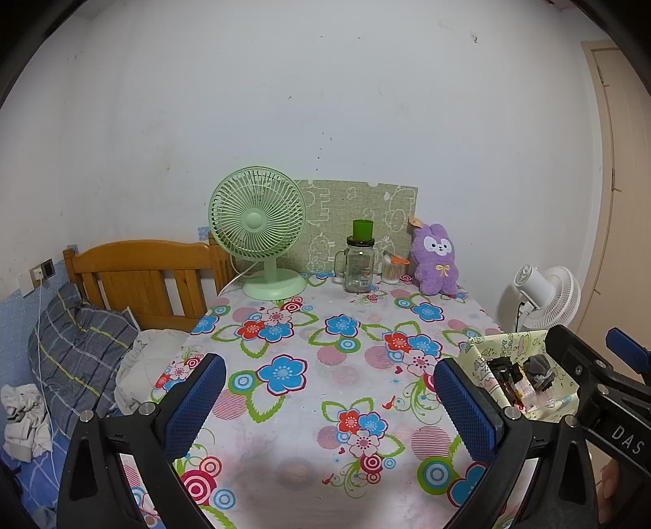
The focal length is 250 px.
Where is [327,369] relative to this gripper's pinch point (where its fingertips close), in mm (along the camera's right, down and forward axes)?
(-1, 106, 267)

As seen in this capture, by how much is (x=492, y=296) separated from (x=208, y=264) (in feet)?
3.357

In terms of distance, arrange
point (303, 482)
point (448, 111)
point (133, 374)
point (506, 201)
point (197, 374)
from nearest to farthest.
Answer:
1. point (197, 374)
2. point (303, 482)
3. point (133, 374)
4. point (448, 111)
5. point (506, 201)

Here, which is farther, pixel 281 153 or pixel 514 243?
pixel 514 243

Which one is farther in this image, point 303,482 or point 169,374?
point 169,374

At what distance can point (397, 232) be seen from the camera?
732 millimetres

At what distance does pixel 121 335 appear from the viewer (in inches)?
25.77

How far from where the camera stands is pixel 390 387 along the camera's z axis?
1.178ft

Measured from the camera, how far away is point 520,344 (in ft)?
1.020

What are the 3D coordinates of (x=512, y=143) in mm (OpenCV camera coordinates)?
(640, -487, 587)

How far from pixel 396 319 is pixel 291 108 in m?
0.626

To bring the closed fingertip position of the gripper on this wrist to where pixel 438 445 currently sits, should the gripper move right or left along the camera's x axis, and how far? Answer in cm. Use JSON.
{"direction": "right", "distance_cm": 14.4}

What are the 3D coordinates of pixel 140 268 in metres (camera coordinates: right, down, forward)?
(-0.683, -0.058, 0.722)

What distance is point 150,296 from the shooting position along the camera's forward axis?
2.526 feet

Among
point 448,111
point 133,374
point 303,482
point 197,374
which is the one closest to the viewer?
point 197,374

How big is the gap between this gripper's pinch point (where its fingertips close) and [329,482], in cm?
21.0

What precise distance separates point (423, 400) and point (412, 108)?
0.736 meters

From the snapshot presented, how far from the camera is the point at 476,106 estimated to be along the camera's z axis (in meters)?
0.545

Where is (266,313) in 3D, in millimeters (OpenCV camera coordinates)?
(-140, 66, 552)

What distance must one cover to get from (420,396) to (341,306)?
301mm

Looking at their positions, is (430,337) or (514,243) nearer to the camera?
(430,337)

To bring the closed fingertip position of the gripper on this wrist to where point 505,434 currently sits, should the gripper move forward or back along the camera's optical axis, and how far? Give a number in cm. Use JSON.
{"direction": "back", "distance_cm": 7.6}

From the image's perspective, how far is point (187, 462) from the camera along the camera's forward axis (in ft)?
0.705

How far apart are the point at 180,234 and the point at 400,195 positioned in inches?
27.83

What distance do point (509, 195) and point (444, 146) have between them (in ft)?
1.010

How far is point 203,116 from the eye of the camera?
1.836ft

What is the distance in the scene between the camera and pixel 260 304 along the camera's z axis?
0.588m
